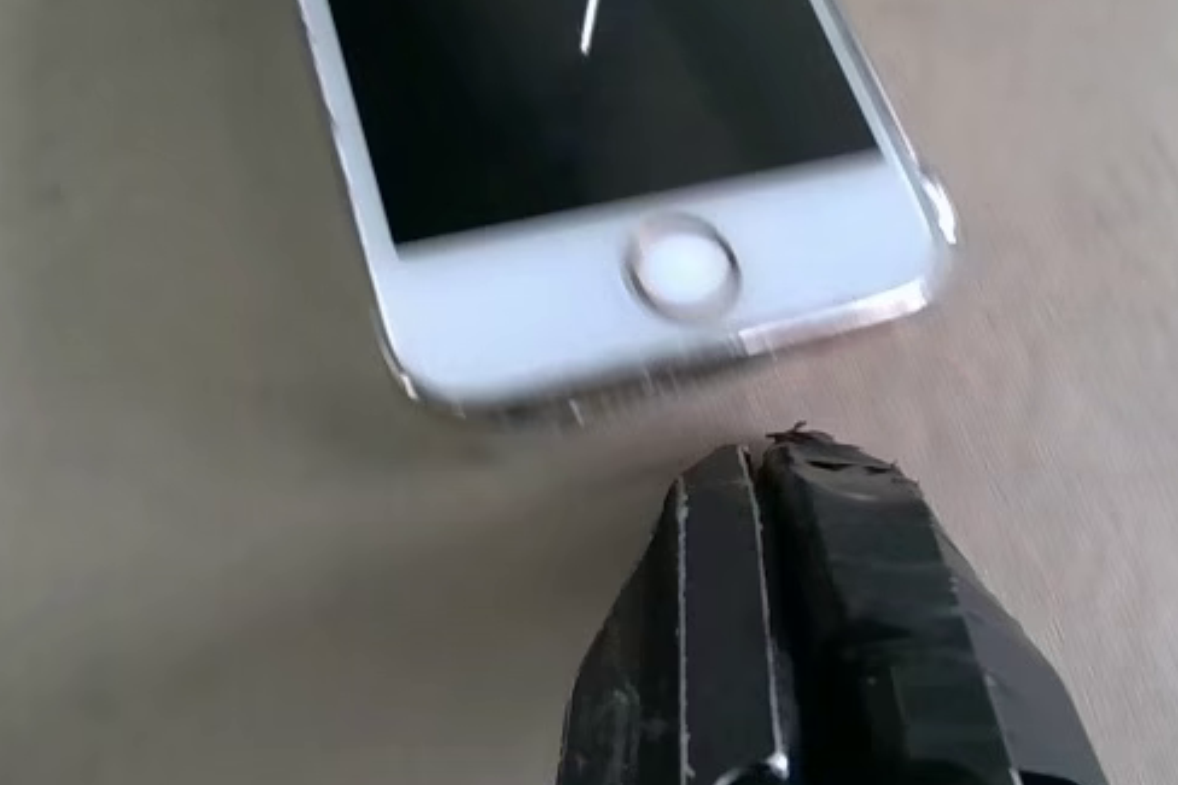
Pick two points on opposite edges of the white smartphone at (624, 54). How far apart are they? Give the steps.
Physical size ≈ 5.7 cm
Endpoints: (334, 129), (830, 2)
Size in the image = √((830 - 334)² + (129 - 2)²) = 512 px
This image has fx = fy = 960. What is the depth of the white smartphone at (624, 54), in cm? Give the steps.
Depth = focal length · physical size / size in the image = 960 · 5.7 / 512 = 10.7 cm
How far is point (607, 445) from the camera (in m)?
0.101
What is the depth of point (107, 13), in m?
0.107
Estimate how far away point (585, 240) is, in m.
0.094
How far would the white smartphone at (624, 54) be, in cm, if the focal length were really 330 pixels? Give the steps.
Depth = focal length · physical size / size in the image = 330 · 5.7 / 512 = 3.7 cm
